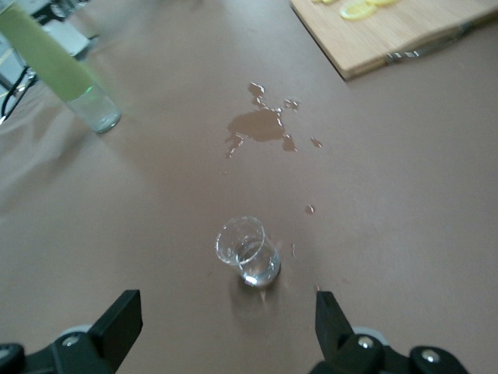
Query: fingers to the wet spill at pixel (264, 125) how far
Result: 32.2 cm
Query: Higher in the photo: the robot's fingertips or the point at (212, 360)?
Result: the robot's fingertips
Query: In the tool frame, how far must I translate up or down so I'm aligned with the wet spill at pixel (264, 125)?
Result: up by 11.8 cm
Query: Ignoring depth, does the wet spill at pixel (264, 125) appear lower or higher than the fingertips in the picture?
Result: higher
